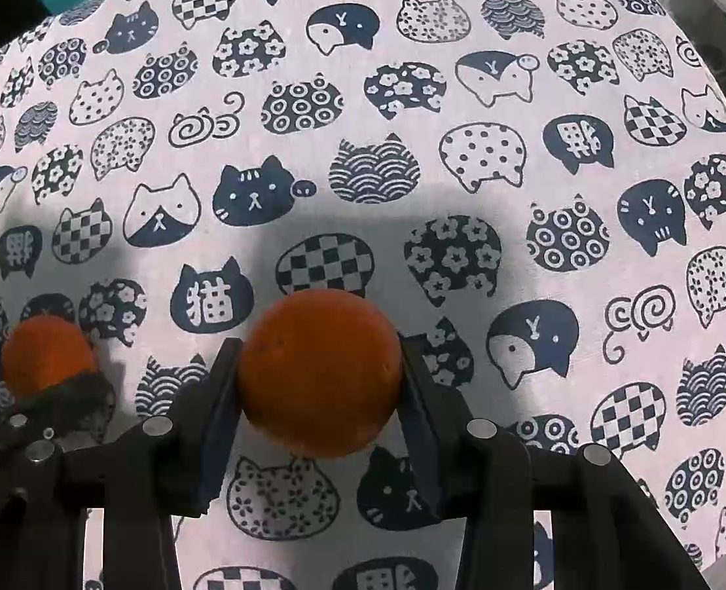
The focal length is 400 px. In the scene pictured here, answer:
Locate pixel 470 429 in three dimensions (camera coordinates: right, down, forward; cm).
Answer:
(2.3, 2.8, 8.0)

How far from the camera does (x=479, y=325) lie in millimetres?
157

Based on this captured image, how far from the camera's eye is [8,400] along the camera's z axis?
149 millimetres

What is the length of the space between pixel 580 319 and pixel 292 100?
0.167 meters

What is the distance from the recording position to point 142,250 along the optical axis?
0.169m

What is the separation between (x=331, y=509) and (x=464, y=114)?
0.181 m

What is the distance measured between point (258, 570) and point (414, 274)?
0.441 ft

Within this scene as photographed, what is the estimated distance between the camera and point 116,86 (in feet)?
0.590

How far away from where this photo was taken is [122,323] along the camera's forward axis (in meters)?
0.162

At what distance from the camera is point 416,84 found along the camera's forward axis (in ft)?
0.587

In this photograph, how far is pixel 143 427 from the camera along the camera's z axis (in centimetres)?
7.2

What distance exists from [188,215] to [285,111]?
2.72 inches

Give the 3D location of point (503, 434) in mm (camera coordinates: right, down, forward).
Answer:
(30, 29, 78)

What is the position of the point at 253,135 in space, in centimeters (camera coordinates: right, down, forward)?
(-5.2, -7.6, 17.8)

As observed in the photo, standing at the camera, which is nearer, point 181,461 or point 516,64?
point 181,461

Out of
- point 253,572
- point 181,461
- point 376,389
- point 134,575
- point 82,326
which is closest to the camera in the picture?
point 134,575

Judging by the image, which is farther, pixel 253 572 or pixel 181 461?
pixel 253 572

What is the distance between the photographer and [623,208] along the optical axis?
0.519 ft

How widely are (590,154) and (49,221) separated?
283 mm

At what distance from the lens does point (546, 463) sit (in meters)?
0.074

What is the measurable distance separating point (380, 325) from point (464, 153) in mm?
109

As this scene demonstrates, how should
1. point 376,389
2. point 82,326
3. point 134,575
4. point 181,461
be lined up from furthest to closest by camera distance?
point 82,326, point 376,389, point 181,461, point 134,575

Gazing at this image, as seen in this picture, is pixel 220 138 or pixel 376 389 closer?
pixel 376 389
